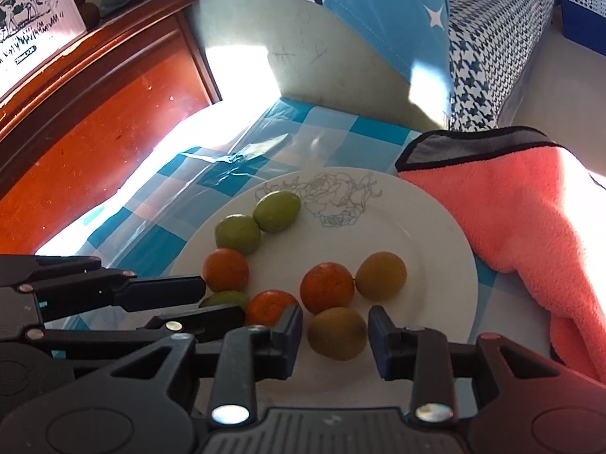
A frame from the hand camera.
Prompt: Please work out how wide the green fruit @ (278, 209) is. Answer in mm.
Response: The physical width of the green fruit @ (278, 209) comes out to 35 millimetres.

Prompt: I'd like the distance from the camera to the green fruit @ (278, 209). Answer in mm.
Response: Looking through the camera, the green fruit @ (278, 209) is about 244 millimetres away.

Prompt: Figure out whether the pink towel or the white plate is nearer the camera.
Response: Of the pink towel and the white plate, the one nearer the lens is the pink towel.

